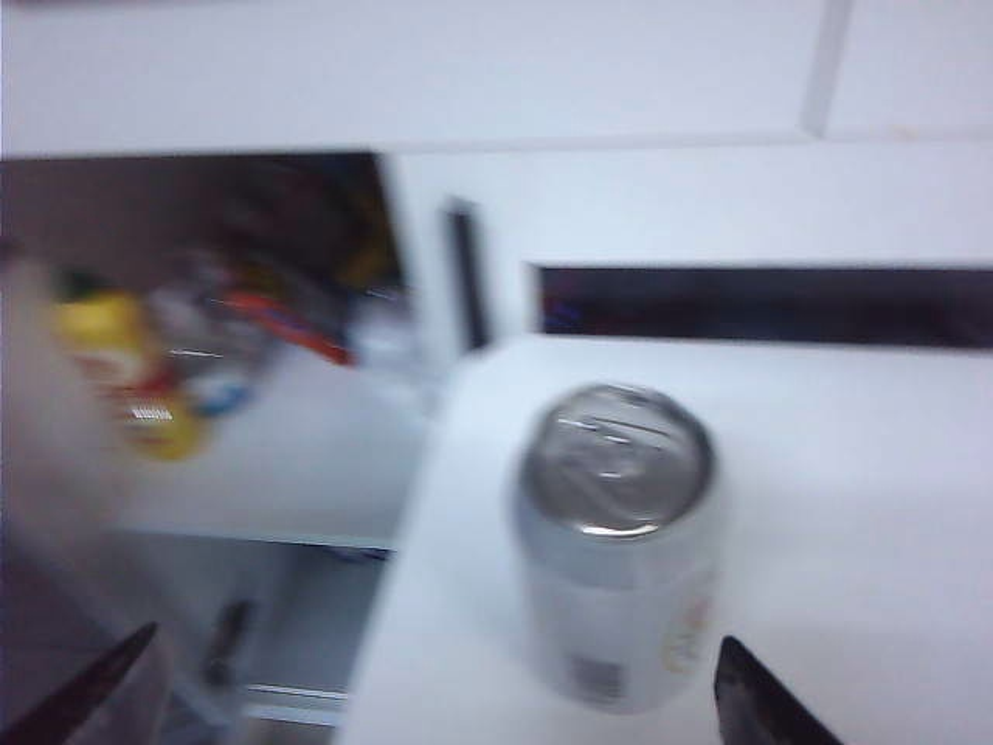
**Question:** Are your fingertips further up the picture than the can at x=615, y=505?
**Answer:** No.

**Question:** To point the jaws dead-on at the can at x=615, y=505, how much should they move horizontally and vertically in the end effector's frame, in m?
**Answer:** The gripper should go 0.036 meters right and 0.044 meters down.

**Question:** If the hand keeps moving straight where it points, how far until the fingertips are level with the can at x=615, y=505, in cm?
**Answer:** The can at x=615, y=505 is 7.6 centimeters ahead.

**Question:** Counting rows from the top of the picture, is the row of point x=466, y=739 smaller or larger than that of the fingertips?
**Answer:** The row number is larger for point x=466, y=739.

